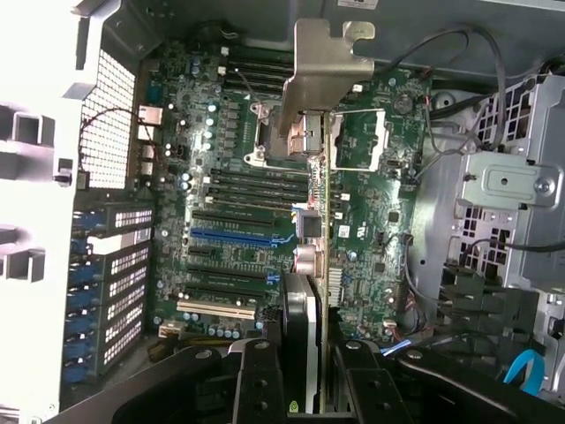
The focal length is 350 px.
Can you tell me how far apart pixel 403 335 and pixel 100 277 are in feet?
1.05

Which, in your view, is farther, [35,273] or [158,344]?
[35,273]

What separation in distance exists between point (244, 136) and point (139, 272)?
18.2 centimetres

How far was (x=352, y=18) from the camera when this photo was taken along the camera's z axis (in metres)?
0.30

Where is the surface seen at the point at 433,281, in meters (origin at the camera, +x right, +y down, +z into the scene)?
(0.179, 0.076, 0.406)

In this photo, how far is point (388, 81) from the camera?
379mm

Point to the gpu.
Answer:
(317,238)

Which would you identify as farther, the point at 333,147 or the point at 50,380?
the point at 333,147

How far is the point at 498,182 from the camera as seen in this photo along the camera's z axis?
30.7 centimetres

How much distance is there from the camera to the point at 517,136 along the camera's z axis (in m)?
0.33

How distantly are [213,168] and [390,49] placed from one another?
0.719 feet

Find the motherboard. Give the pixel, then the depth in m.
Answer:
[221,176], 0.381 m

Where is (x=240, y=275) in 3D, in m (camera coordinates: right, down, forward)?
(-0.046, 0.066, 0.390)

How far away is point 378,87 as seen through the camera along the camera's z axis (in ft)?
1.25

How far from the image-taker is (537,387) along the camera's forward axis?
277 millimetres

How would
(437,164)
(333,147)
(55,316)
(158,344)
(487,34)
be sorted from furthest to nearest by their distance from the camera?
(437,164), (333,147), (158,344), (487,34), (55,316)

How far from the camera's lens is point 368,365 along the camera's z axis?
9.7 centimetres

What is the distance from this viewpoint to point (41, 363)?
0.24 m

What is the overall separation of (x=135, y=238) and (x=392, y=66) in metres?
0.30
